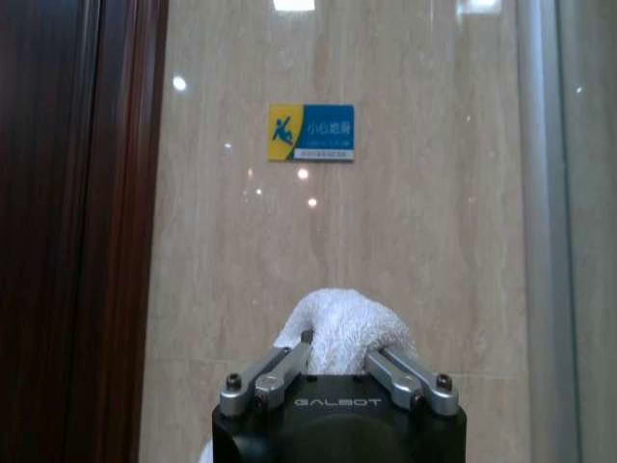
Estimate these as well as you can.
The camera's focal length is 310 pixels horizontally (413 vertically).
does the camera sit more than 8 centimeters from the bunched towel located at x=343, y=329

Yes.

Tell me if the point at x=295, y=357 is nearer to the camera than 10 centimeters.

No.

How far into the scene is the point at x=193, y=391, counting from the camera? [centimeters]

41.9 centimeters.

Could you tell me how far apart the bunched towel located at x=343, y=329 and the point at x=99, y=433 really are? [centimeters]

41.5 centimeters.

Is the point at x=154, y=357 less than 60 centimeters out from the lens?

Yes.

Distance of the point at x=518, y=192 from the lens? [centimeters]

42.2 centimeters.

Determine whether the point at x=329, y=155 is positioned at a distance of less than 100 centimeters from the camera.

Yes.

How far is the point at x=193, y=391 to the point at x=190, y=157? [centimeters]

24.4 centimeters.

